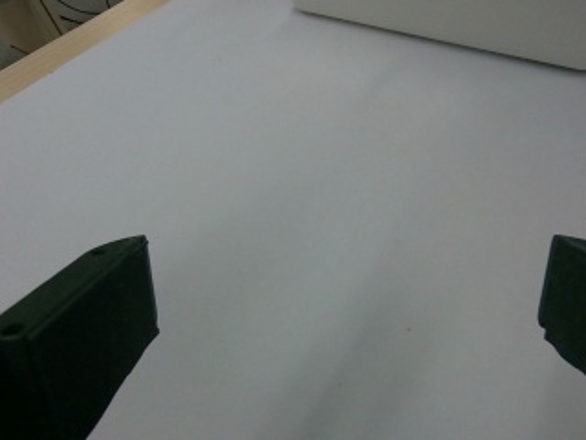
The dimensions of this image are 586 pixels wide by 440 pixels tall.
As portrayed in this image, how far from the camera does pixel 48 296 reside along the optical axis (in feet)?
0.220

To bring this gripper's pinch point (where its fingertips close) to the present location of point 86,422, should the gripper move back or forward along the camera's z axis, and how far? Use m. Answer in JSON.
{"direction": "back", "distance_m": 0.044}

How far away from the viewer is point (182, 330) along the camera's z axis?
19.5cm

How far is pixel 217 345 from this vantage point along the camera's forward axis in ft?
0.619

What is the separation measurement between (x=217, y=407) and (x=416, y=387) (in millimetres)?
86

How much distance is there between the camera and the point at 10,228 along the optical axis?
24.9cm

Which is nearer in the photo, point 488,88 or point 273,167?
point 273,167

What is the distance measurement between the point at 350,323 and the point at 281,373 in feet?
0.128

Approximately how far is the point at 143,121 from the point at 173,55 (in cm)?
8.8

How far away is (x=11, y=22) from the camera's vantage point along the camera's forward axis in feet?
5.600

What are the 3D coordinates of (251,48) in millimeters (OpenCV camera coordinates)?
(-35, -148, 346)

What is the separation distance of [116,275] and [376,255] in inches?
5.97

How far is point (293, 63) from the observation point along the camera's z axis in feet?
1.069

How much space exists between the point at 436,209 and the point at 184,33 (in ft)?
0.956

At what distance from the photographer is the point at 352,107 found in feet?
0.930

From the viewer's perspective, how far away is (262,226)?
0.228m

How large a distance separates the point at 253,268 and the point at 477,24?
24.2 centimetres

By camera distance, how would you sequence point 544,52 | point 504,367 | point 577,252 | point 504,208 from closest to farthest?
point 577,252 → point 504,367 → point 504,208 → point 544,52

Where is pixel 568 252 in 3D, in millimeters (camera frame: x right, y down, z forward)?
(58, 7, 80)

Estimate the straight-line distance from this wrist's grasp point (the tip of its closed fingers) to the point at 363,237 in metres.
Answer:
0.105

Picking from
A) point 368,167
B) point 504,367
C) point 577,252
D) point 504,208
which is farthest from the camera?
point 368,167

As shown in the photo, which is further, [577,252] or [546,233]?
[546,233]

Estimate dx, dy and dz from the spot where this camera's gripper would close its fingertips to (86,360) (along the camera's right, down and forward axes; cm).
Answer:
(-5.1, 1.6, -4.4)

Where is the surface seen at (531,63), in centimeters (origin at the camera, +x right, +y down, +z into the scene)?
(18.2, -11.9, 29.0)

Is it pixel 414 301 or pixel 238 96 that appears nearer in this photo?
pixel 414 301

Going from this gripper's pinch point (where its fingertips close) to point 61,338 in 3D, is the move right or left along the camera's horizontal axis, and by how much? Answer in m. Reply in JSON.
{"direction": "left", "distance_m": 0.052}

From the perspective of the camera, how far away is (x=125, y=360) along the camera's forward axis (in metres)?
0.079
